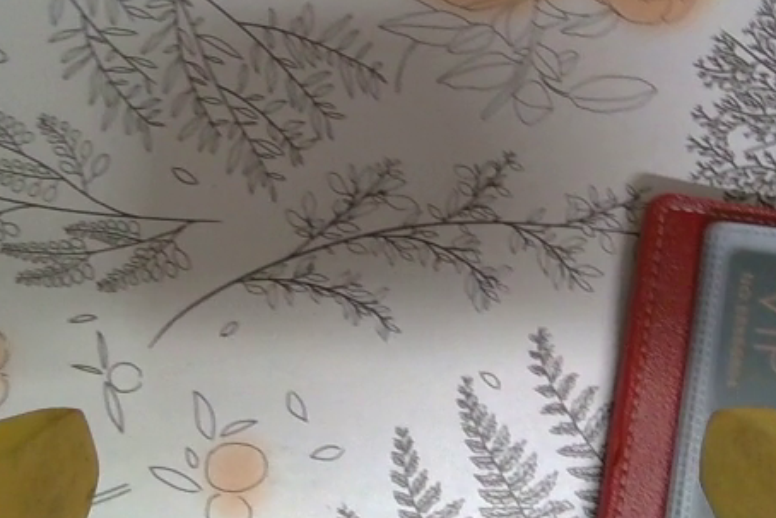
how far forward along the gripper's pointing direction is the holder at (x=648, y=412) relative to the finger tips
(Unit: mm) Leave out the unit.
40
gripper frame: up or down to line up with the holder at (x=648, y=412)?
down
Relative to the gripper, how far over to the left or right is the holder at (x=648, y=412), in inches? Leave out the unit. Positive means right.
+2.0
